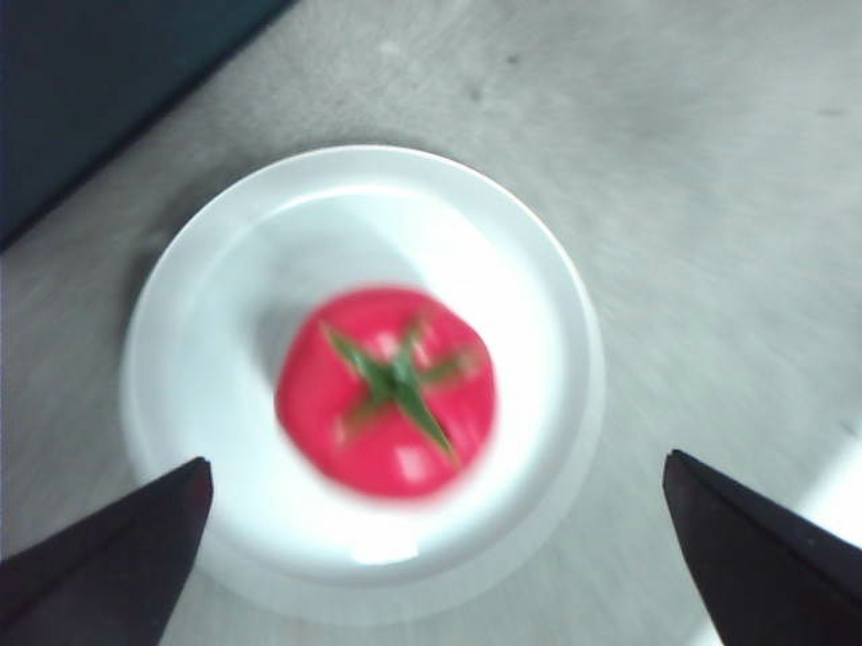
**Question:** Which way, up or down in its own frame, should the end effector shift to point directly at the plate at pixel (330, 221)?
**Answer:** Up.

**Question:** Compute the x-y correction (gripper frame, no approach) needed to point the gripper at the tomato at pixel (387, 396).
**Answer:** Left by 0.019 m and down by 0.025 m.

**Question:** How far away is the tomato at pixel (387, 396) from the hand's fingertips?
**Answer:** 0.087 m.

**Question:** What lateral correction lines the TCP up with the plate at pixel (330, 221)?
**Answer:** Left by 0.046 m.

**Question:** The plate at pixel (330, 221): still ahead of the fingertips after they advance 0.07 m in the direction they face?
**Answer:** Yes.

